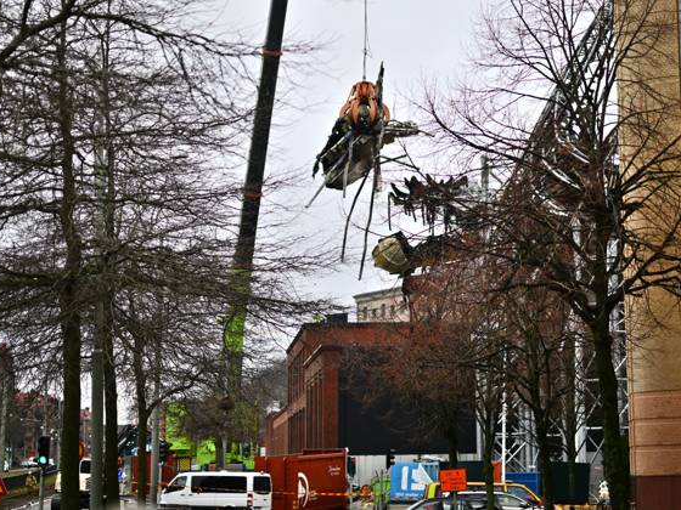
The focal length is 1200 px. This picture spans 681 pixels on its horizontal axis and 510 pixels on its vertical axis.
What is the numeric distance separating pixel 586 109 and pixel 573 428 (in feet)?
76.9

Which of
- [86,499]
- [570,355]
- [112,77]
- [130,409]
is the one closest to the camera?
[112,77]

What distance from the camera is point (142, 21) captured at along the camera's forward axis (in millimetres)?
13512

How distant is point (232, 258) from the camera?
56.0 feet

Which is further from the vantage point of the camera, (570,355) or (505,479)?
(505,479)

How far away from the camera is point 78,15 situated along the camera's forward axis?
512 inches

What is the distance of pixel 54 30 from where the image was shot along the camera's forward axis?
13.8 metres

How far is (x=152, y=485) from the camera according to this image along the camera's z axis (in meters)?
38.3

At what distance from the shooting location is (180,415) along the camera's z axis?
54.4m

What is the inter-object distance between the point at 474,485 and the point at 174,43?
23905 mm

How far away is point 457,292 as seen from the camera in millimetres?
19322

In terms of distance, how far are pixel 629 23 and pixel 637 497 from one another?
10577mm

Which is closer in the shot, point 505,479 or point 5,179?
point 5,179

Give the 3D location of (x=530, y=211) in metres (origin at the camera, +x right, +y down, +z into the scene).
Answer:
(2.53, -0.57, 15.99)

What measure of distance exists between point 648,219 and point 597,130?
56.6 inches

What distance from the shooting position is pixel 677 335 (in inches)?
924

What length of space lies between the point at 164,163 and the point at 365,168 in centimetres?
677

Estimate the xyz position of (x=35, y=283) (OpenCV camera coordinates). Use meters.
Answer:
(-4.05, 0.38, 15.90)

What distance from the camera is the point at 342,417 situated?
6794cm

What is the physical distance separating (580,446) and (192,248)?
2964 cm

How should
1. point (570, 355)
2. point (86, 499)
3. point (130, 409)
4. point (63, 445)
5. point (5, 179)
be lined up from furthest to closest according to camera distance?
point (130, 409), point (86, 499), point (570, 355), point (63, 445), point (5, 179)

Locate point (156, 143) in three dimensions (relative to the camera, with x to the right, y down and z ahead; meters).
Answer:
(-2.24, -1.35, 14.58)

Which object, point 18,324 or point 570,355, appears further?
point 570,355
